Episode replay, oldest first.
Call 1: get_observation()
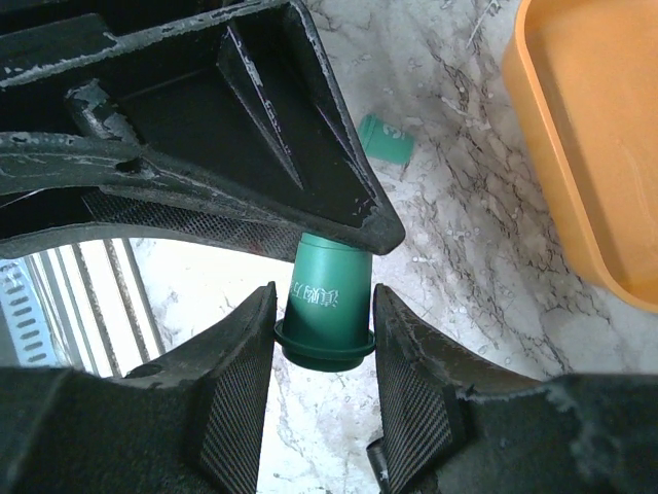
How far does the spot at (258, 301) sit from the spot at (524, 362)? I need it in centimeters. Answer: It comes to 28.1 centimeters.
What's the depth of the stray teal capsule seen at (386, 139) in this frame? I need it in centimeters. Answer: Estimated at 30.7 centimeters.
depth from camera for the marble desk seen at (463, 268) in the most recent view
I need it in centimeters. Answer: Estimated at 33.1 centimeters.
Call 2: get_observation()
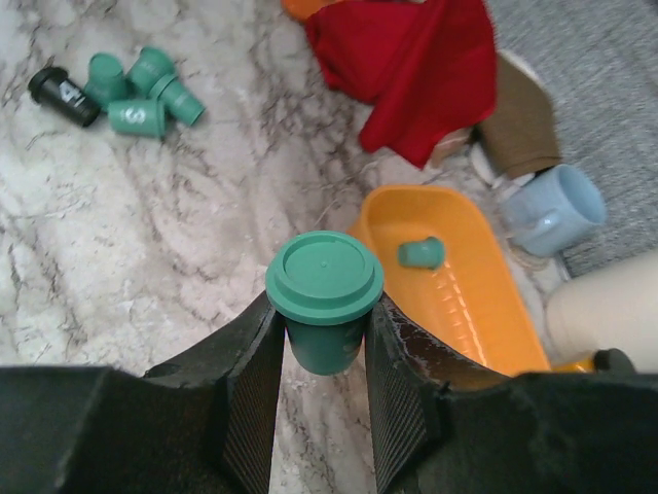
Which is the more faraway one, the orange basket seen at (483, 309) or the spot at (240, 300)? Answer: My answer is the orange basket seen at (483, 309).
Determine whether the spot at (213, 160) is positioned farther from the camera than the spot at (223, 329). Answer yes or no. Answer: yes
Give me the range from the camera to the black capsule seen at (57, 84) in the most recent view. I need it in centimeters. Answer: Around 31.1 centimeters.
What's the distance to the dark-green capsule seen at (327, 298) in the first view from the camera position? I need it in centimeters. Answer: I'd say 12.9 centimeters.
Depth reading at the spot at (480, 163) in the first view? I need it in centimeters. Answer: Roughly 33.0 centimeters from the viewpoint.
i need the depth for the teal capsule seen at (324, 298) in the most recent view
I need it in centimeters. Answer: 11.1 centimeters from the camera.
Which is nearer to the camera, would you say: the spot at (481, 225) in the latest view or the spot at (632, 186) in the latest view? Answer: Pretty sure it's the spot at (481, 225) in the latest view.
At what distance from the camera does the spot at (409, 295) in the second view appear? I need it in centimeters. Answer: Close to 41.8 centimeters.
